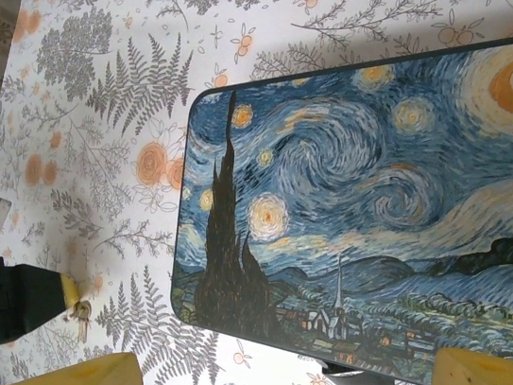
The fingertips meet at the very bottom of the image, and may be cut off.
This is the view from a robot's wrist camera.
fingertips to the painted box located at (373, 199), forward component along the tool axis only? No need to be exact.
0.07 m
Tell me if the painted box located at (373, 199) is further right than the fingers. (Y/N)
Y
